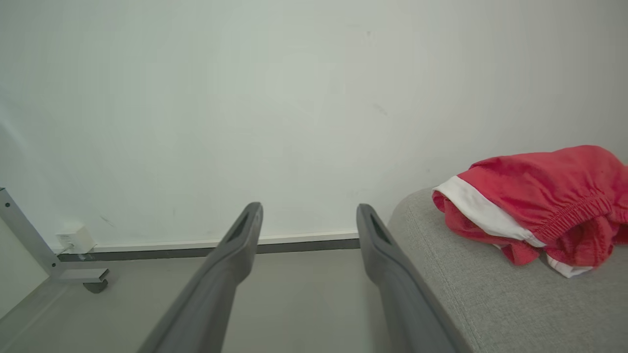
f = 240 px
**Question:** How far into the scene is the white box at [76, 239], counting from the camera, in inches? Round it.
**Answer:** The camera is 31 in from the white box at [76, 239].

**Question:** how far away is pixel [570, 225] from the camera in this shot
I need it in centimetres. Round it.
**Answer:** I'd estimate 20 cm.

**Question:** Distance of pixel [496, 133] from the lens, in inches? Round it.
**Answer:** It's roughly 22 in from the lens.

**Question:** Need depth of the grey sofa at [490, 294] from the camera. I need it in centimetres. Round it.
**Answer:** About 23 cm from the camera.

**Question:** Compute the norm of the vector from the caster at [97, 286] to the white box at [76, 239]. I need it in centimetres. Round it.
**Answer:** It's about 19 cm.

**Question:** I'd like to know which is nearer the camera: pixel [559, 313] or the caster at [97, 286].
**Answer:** Pixel [559, 313] is closer to the camera.

